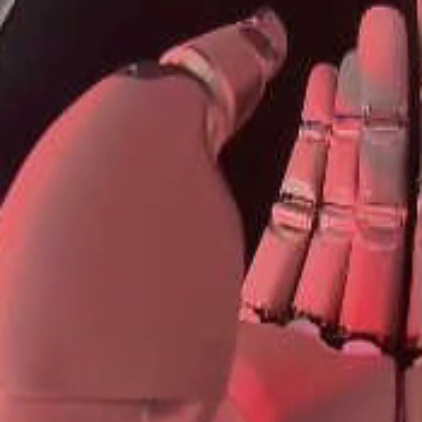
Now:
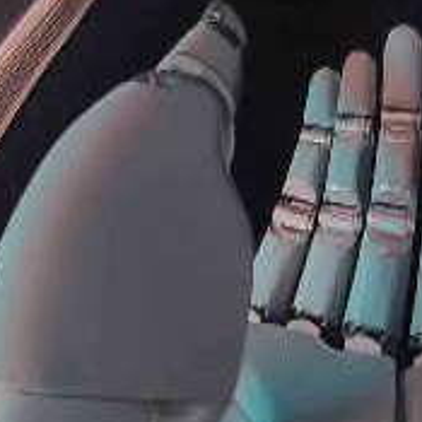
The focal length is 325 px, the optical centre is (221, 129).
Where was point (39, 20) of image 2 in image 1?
out of view
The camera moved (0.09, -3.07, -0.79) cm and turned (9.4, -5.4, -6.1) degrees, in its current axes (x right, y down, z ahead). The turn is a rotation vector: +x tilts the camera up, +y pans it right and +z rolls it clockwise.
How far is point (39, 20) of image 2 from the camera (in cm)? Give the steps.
Match in image 1: out of view, so can't triangulate
Estimated depth ≈ 131.6 cm
